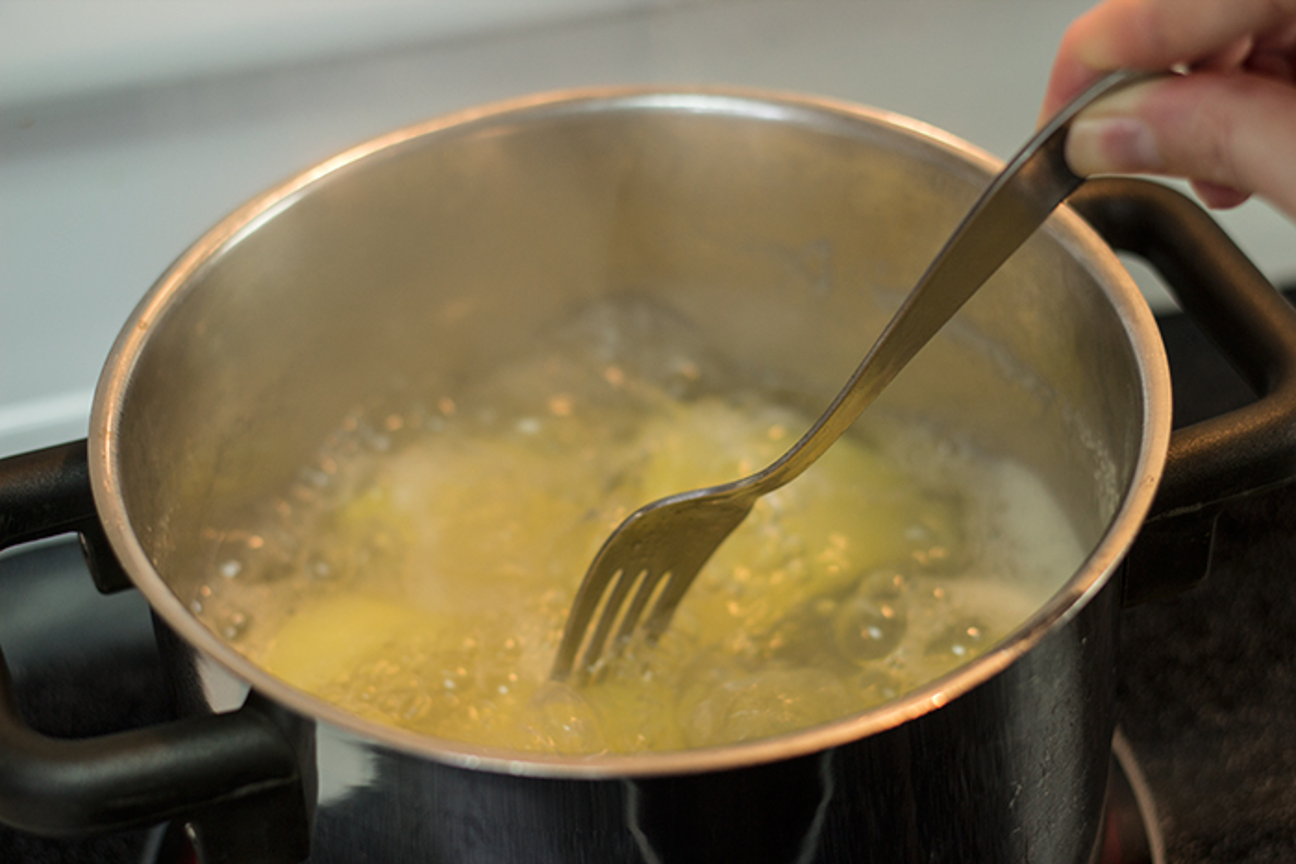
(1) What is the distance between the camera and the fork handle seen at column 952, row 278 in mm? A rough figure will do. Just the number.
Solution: 337
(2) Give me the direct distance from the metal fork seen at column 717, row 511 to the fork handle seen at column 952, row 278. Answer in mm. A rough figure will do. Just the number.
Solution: 74
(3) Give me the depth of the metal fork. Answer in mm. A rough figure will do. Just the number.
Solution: 380
